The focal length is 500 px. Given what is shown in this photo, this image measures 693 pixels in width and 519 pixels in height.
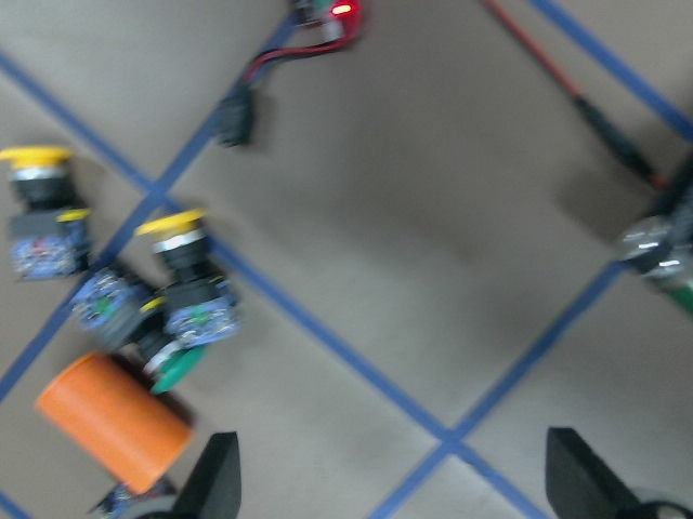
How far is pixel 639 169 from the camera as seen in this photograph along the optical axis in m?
0.29

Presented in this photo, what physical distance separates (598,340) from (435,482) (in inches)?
5.38

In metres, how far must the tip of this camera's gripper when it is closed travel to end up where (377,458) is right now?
0.18

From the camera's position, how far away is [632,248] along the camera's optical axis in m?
0.26

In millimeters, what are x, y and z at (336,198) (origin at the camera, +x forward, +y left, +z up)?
(308, 9, 37)

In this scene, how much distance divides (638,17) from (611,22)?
1.6 centimetres

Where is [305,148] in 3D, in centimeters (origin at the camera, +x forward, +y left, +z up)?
(30.6, 2.8, 6.7)

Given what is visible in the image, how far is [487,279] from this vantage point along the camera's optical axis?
30.8 centimetres

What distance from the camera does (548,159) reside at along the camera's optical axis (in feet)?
0.98

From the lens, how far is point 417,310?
1.025 feet

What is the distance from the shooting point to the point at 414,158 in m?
0.30

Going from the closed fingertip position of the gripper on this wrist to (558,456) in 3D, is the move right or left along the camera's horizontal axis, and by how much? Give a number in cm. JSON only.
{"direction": "right", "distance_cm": 4.5}

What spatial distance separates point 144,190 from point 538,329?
26.0cm

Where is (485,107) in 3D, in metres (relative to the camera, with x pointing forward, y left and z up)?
(0.298, -0.080, 0.090)

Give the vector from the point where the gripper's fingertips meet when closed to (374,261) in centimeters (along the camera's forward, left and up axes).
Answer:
(15.0, -0.2, 5.7)

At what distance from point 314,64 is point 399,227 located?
111 millimetres

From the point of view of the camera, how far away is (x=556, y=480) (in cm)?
13.8

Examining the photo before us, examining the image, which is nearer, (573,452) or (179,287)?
(573,452)

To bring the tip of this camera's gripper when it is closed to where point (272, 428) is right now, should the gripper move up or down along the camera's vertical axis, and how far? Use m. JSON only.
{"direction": "down", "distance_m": 0.052}

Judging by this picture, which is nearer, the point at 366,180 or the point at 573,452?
the point at 573,452

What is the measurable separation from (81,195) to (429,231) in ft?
0.72

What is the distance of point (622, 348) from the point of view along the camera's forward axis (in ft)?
1.01

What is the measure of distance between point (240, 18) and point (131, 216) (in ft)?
0.46

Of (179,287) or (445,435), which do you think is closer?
(179,287)

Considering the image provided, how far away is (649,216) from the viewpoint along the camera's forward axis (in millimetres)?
260
